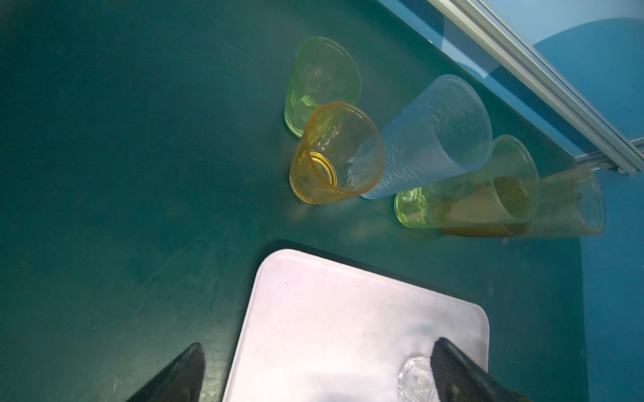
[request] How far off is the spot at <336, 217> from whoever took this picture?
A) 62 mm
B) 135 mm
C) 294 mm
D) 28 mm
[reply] C)
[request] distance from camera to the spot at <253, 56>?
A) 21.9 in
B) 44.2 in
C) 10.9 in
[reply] C)
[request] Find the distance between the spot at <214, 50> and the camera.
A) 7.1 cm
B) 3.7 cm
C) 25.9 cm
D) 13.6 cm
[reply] C)
